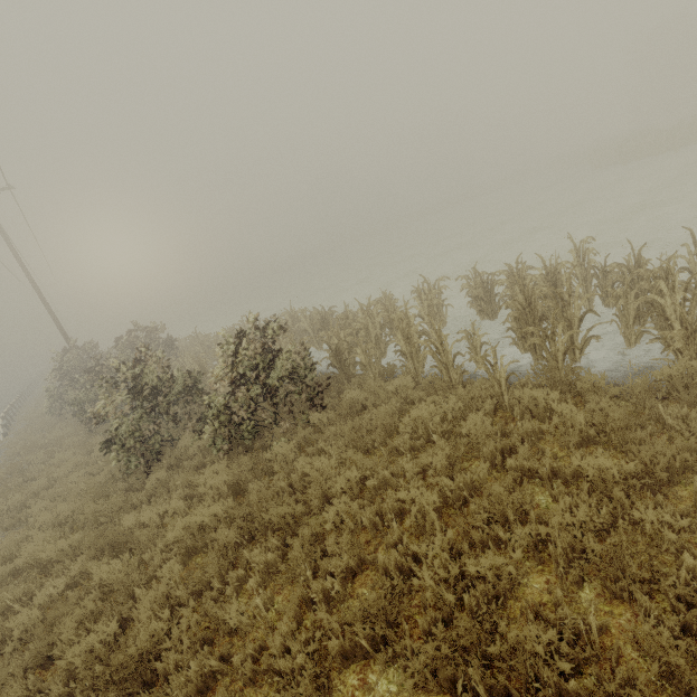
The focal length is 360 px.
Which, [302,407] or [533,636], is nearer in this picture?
[533,636]

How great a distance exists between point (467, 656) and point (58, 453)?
14.7m

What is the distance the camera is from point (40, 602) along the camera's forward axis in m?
5.77

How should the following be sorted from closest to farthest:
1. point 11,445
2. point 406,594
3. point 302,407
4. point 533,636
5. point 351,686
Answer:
point 533,636, point 351,686, point 406,594, point 302,407, point 11,445

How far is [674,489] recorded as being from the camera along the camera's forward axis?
13.0 feet

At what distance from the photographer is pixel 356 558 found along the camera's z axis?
4.49 meters

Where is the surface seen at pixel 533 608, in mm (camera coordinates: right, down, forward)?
(1765, 2478, 3445)

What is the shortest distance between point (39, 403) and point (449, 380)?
107ft

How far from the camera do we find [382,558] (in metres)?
4.19

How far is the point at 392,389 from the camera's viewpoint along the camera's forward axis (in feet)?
25.7

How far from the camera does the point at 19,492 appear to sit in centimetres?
1002

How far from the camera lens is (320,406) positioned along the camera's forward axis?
316 inches

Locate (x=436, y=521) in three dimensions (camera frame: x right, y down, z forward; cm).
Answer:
(102, 199, 414)

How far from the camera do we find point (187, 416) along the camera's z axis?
392 inches

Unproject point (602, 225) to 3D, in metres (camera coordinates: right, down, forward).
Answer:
(11.56, -5.62, 16.37)

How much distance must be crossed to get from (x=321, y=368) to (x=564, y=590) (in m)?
9.47

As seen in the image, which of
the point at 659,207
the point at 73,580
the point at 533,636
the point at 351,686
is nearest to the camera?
the point at 533,636

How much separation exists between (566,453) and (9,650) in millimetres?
8345

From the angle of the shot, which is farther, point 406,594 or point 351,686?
point 406,594

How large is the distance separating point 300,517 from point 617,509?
14.1ft

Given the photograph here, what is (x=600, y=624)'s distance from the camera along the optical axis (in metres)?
3.04

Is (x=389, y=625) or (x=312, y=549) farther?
(x=312, y=549)
